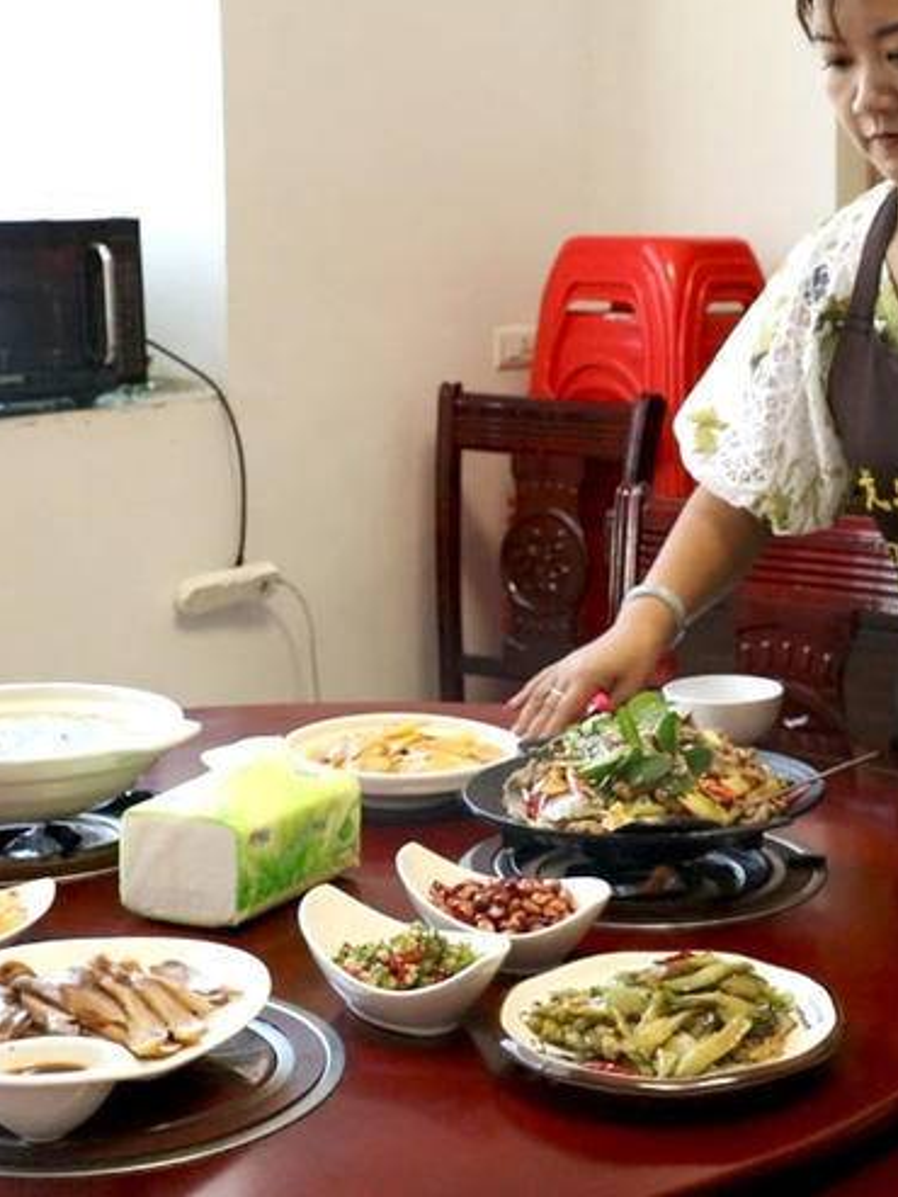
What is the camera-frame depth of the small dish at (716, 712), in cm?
190.2
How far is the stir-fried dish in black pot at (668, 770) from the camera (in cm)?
153.1
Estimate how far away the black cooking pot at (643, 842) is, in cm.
149.4
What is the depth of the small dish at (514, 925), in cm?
134.8
